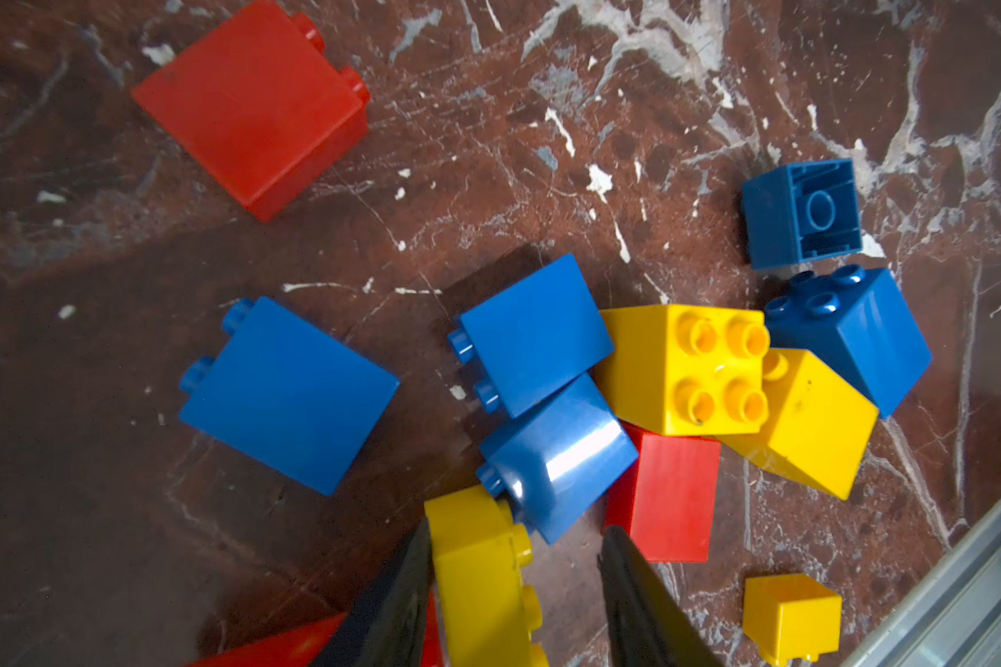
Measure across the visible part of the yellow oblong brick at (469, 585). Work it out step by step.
Actual size ≈ 2.0 cm
Endpoints: (438, 589), (522, 579)
Size in pixels = √((522 − 438)² + (589 − 579)²) = 85 px
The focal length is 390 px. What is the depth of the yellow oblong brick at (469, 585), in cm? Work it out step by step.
Depth = focal length × actual size ÷ size in pixels = 390 × 2.0 ÷ 85 = 9.2 cm
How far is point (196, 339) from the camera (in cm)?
10.3
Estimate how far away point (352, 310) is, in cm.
11.4
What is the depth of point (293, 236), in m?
0.11
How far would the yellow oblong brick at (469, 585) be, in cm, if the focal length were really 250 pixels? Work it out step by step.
Depth = focal length × actual size ÷ size in pixels = 250 × 2.0 ÷ 85 = 5.9 cm
